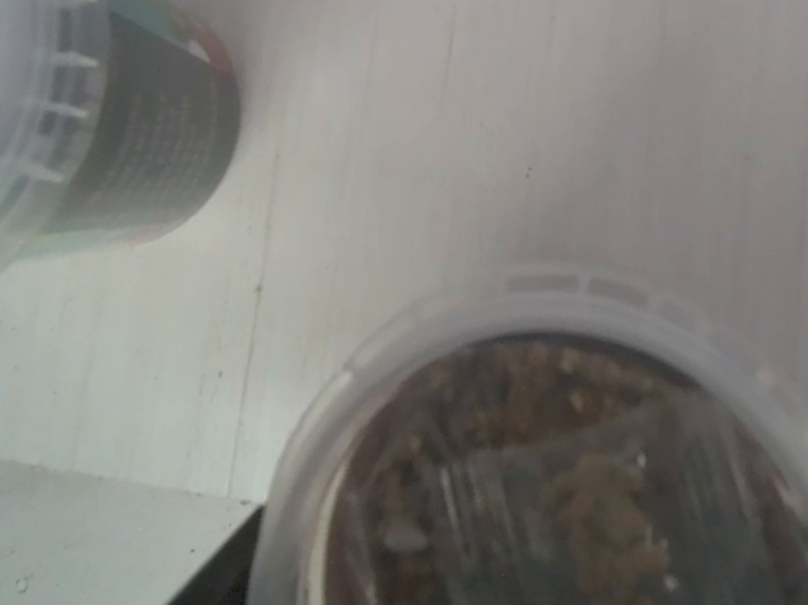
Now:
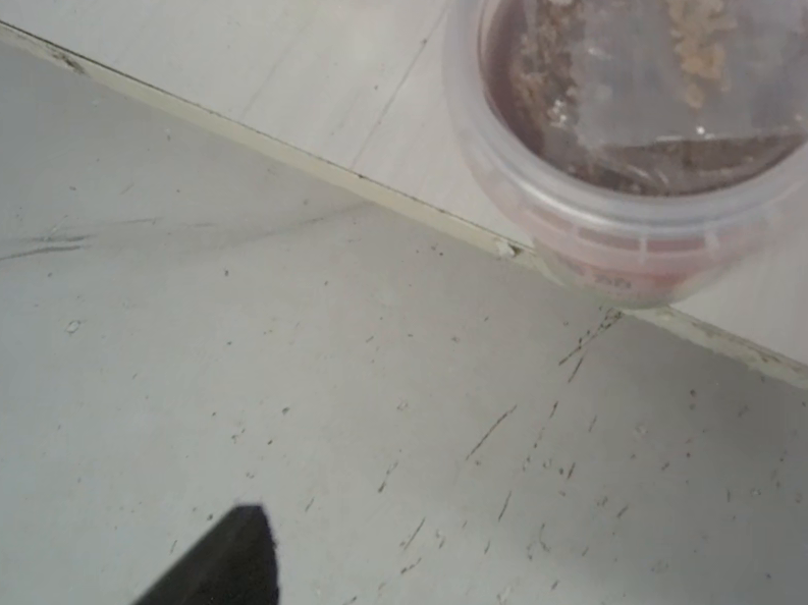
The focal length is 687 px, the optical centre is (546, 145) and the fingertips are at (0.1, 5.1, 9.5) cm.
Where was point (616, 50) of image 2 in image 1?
out of view
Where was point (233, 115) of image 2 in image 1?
[62, 463]
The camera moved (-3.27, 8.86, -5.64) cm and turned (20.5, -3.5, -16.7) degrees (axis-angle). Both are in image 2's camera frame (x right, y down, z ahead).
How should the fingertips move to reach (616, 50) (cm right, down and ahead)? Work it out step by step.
Match in image 1: out of view, so can't triangulate
Depth by eye ≈ 11.7 cm
Right of the camera = (x - centre x) * depth / focal length = (616 - 546) * 11.7 / 687 = 1.2 cm
Down from the camera = (y - centre y) * depth / focal length = (50 - 145) * 11.7 / 687 = -1.6 cm
From the fingertips = (right, down, depth) - fingertips = (1.2, -1.6, 11.7) - (0.1, 5.1, 9.5) = (1.1, -6.7, 2.2) cm
Is that point where the fingertips would close? no
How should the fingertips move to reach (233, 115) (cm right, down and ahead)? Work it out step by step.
Match in image 1: (62, 463)
Lens distortion: small
Corrected for the turn = (62, 463) rotated by (-20.5, 3.5, 16.7) degrees = (-96, 608)
Parallax in y = 608 - 115 = 493 px
Pixels from centre = 608 - 145 = 463 px
Depth = (focal length * move down - pixels from centre * move ahead) / parallax = (687 * 8.86 - 463 * (-5.64)) / 493 = (6086.82 - (-2611.32)) / 493 = 8698.14 / 493 = 17.6 cm
Right of the camera = (x - centre x) * depth / focal length = (233 - 546) * 17.6 / 687 = -8.0 cm
Down from the camera = (y - centre y) * depth / focal length = (115 - 145) * 17.6 / 687 = -0.8 cm
From the fingertips = (right, down, depth) - fingertips = (-8.0, -0.8, 17.6) - (0.1, 5.1, 9.5) = (-8.1, -5.9, 8.1) cm
Is that point where the fingertips would close? no
